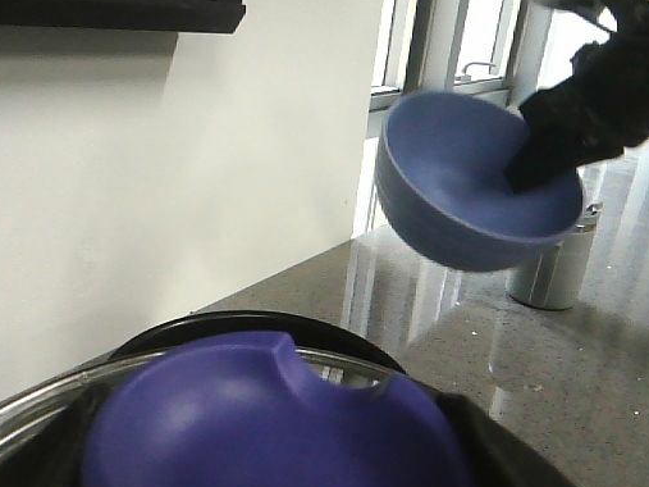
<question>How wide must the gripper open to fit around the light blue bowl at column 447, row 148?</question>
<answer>5.5 inches.</answer>
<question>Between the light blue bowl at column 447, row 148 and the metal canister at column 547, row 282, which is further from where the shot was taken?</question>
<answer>The metal canister.</answer>
